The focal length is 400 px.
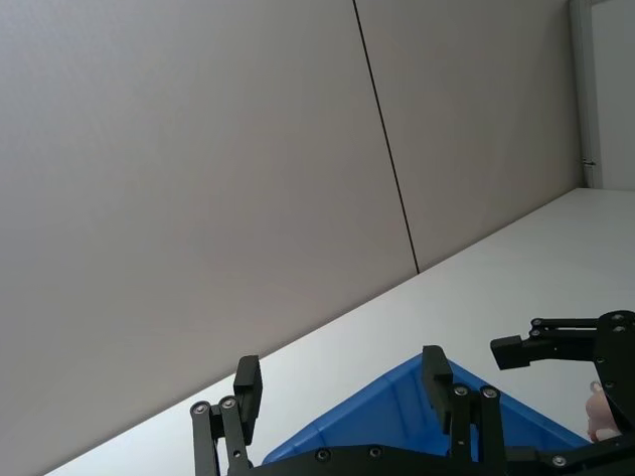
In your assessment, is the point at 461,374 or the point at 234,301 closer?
the point at 461,374

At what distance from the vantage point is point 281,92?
50.6 cm

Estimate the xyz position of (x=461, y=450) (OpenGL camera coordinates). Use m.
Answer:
(0.050, -0.073, -0.136)

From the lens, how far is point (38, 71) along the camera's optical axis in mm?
399

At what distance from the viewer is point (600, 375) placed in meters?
0.180

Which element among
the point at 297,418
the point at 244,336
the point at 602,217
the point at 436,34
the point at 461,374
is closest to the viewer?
the point at 461,374

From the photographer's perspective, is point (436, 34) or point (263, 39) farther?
point (436, 34)

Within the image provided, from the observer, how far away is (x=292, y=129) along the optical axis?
1.708 feet

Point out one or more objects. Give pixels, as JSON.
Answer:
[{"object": "pig", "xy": [600, 423]}]

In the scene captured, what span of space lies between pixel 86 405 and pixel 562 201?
82.6 centimetres

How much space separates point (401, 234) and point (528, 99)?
0.343 meters

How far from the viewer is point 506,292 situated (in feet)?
1.735

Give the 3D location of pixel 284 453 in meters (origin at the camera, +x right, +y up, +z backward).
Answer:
(-0.024, -0.158, -0.293)

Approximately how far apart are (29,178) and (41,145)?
0.037 m

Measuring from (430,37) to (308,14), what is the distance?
0.196m

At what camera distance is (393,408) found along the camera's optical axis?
337 mm

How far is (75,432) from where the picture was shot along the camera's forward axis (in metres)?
0.460

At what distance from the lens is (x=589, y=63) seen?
67.7 cm
